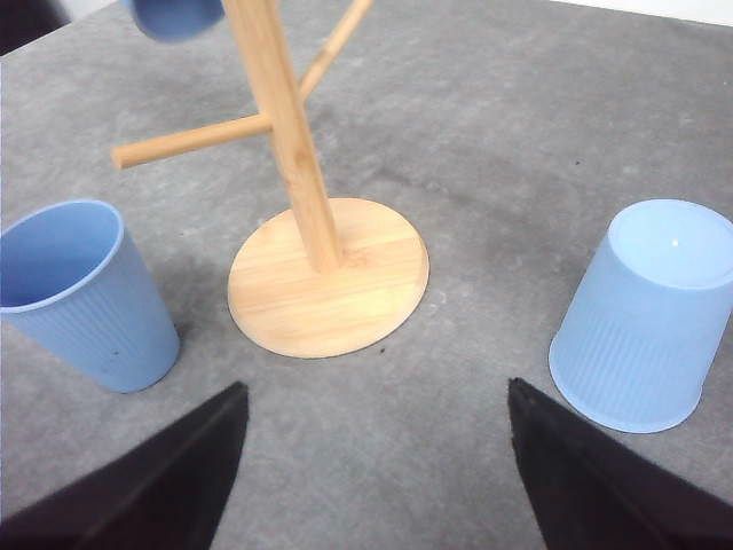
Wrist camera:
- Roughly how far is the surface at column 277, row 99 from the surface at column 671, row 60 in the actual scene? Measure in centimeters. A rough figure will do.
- 45 centimeters
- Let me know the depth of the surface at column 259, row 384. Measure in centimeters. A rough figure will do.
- 34 centimeters
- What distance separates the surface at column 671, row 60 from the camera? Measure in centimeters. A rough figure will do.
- 53 centimeters
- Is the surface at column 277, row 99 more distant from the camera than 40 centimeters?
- Nope
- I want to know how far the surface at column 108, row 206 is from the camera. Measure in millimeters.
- 301 millimeters
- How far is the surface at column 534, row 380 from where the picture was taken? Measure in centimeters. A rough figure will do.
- 31 centimeters
